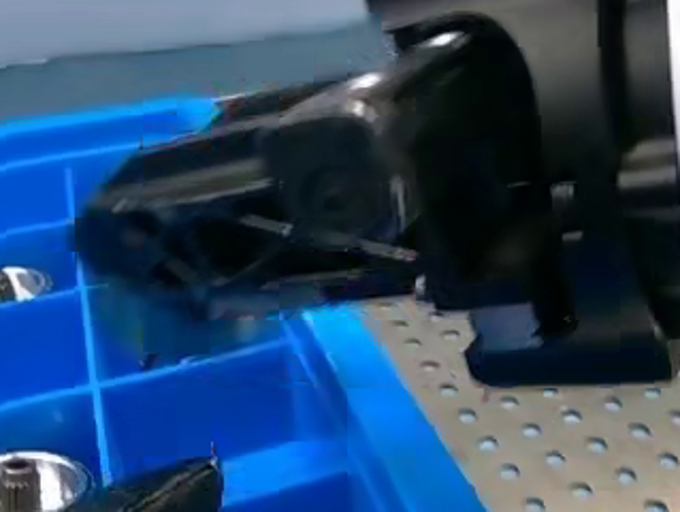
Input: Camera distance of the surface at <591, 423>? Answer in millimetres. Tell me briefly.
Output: The surface at <591, 423> appears at a camera distance of 270 millimetres.
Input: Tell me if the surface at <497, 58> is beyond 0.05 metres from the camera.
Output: yes
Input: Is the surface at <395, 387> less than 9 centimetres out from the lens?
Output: no
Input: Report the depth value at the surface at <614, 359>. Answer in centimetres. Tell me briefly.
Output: In camera coordinates, the surface at <614, 359> has a depth of 10.3 centimetres.
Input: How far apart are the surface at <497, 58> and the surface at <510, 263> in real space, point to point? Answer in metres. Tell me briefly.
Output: The estimated distance from the surface at <510, 263> to the surface at <497, 58> is 0.025 metres.
